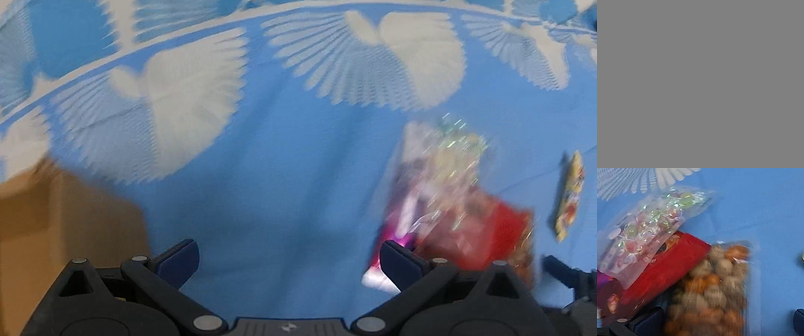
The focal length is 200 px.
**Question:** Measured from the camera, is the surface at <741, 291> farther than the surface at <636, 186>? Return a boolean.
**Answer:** False

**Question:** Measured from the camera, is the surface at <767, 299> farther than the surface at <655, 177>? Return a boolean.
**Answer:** False

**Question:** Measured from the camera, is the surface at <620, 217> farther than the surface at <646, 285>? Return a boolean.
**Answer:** True

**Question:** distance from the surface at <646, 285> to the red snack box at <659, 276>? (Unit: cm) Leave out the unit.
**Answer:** 1.1

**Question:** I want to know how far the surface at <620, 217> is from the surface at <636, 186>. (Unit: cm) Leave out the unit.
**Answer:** 6.3

